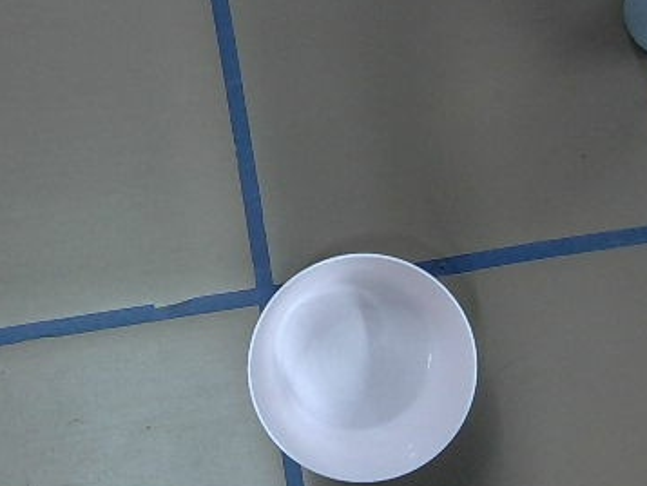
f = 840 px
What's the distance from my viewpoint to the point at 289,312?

0.468 m

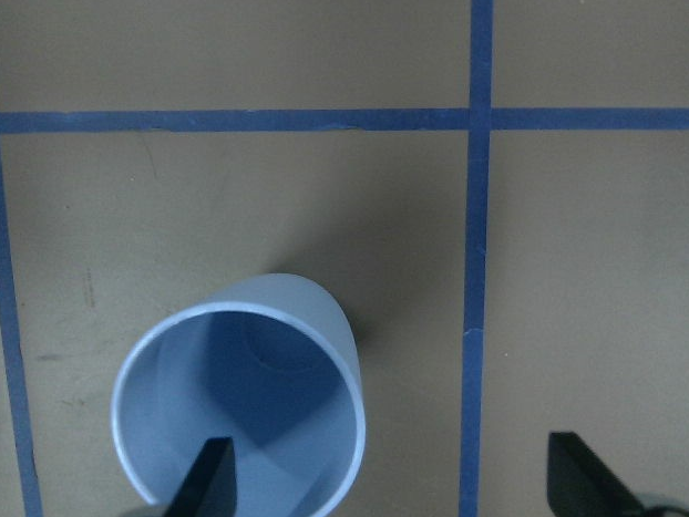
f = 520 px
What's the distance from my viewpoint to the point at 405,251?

0.245 m

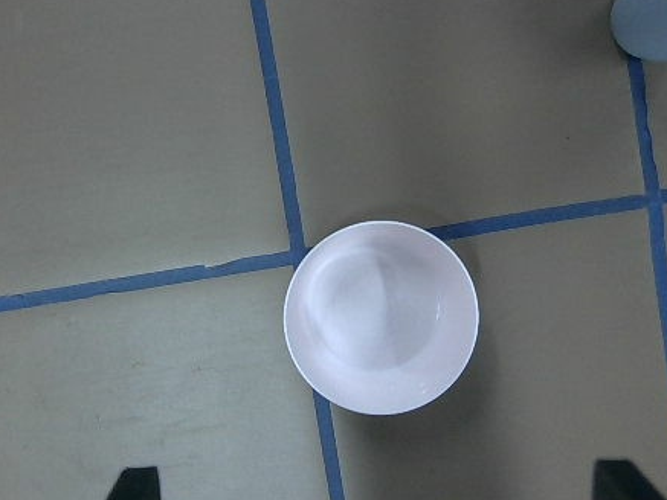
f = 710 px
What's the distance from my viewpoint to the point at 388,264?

0.471 m

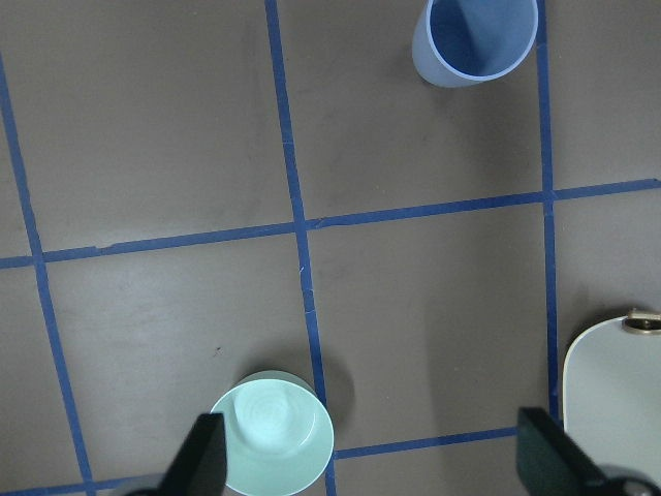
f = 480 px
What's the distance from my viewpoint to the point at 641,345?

0.469 m

